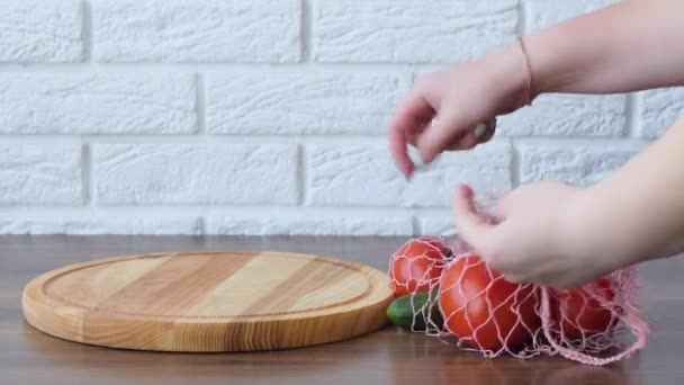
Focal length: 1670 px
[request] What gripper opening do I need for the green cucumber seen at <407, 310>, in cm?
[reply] Somewhere near 2.8 cm.
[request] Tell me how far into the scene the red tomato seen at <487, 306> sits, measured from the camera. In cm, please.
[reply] Roughly 125.5 cm.
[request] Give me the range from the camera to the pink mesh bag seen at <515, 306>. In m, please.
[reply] Approximately 1.252 m.
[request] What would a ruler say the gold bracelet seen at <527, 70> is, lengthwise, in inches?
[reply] I'd guess 2.0 in.
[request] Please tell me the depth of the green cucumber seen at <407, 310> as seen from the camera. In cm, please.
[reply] I'd estimate 133.7 cm.
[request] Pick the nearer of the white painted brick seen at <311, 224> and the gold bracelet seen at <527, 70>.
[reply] That would be the gold bracelet.
